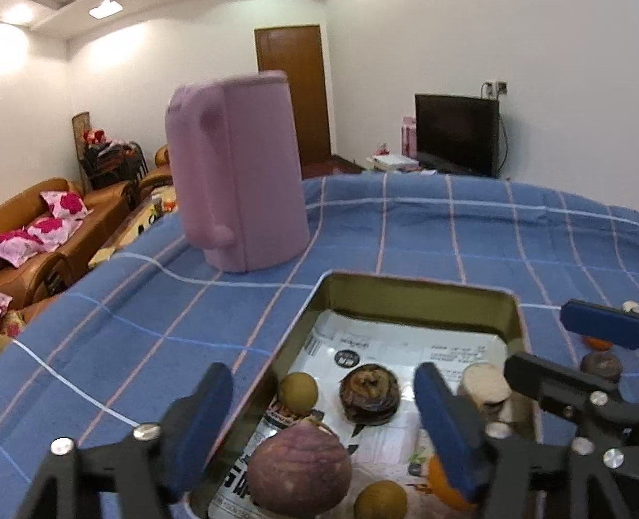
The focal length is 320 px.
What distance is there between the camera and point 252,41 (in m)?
3.398

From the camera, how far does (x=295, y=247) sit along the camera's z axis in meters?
0.378

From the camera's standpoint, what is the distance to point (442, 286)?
0.725 feet

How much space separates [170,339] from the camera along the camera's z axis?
25.5 cm

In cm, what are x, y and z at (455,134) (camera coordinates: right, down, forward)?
(79.7, -75.4, 165.8)

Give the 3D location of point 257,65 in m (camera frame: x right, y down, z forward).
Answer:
(-0.814, -2.580, 3.566)

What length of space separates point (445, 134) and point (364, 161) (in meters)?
1.840

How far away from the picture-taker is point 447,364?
20.7 cm

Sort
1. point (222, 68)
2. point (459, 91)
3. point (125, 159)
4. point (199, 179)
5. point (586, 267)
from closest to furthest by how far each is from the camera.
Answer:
point (199, 179) < point (586, 267) < point (459, 91) < point (125, 159) < point (222, 68)

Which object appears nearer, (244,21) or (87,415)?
(87,415)

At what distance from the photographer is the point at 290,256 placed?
1.225ft

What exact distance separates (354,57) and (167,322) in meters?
3.673

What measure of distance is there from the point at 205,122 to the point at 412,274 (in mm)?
257

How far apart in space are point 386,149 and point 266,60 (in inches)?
96.39

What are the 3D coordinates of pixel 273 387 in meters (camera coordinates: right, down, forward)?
(-0.028, 0.077, 0.179)

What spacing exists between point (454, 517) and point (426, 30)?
100.18 inches

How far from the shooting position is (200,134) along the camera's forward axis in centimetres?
24.7

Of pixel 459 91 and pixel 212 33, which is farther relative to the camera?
pixel 212 33

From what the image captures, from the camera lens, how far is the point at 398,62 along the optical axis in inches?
89.18

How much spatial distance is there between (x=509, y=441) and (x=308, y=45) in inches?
182.73

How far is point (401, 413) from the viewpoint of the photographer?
17.7 centimetres

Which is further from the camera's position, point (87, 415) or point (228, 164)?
point (228, 164)

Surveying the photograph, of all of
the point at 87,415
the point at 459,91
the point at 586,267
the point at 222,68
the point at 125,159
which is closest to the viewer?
the point at 87,415
